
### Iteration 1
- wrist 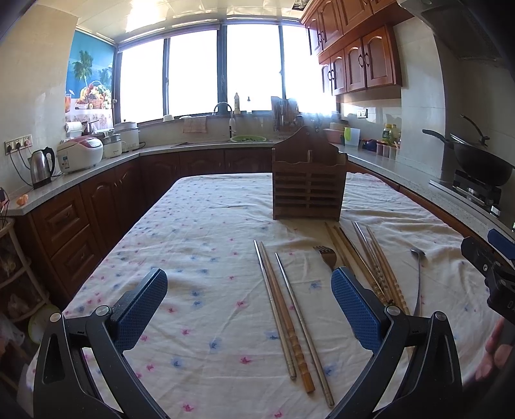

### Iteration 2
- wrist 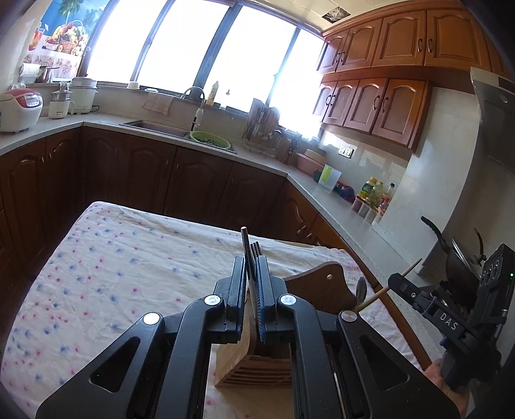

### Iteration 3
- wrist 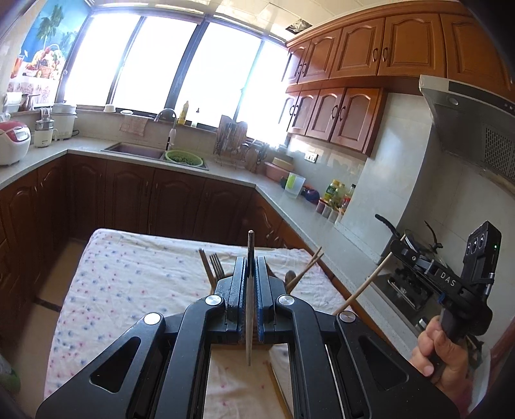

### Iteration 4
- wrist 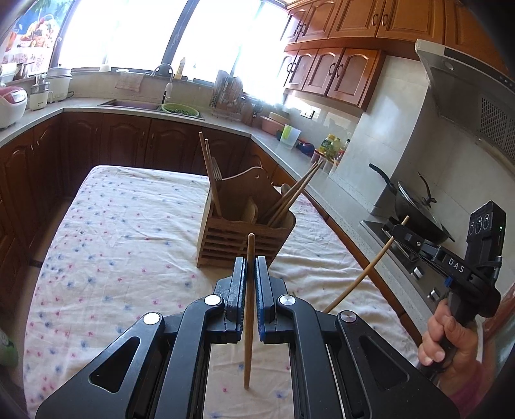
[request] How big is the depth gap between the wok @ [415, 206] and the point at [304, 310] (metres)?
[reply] roughly 0.443 meters
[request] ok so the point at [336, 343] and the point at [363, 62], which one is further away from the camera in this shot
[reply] the point at [363, 62]
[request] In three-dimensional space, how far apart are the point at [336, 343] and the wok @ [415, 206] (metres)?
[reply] roughly 0.717 meters
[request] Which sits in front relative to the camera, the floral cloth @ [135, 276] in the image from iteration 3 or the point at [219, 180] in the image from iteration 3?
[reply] the floral cloth @ [135, 276] in the image from iteration 3
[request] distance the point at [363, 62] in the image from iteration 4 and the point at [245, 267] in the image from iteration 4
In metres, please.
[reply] roughly 1.297 meters
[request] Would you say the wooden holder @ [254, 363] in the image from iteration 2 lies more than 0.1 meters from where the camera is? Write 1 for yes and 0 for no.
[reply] 1
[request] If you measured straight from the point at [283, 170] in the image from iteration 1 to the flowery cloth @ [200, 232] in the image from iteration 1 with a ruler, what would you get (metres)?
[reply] roughly 0.188 meters
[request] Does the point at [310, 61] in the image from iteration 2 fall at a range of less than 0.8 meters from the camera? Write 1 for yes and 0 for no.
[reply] 0
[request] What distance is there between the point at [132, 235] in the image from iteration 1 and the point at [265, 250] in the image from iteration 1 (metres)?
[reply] roughly 0.255 meters
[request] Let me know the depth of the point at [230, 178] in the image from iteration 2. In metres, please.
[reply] roughly 1.217 meters
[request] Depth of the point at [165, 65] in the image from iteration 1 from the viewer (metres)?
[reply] roughly 1.658 meters
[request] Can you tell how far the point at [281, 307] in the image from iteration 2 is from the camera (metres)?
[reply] roughly 0.075 meters
